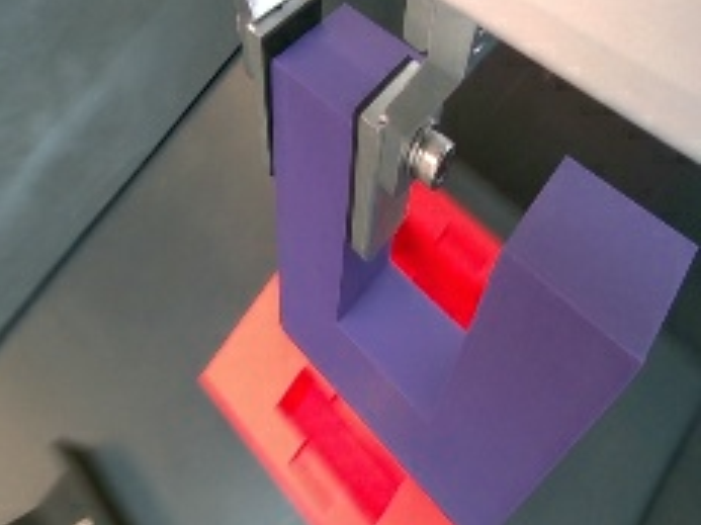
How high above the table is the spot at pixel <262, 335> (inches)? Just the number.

2.1

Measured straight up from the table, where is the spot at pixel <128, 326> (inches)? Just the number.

0.0

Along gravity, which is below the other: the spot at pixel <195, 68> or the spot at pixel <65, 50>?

spot at pixel <195, 68>

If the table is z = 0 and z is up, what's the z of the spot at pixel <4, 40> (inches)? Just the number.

4.4

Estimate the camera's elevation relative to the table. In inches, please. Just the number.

17.0

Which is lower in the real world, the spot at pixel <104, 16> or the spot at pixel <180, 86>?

spot at pixel <180, 86>

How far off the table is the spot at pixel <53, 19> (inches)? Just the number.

3.9

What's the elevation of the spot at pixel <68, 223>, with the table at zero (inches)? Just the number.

0.7

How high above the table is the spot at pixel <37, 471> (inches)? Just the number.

0.0

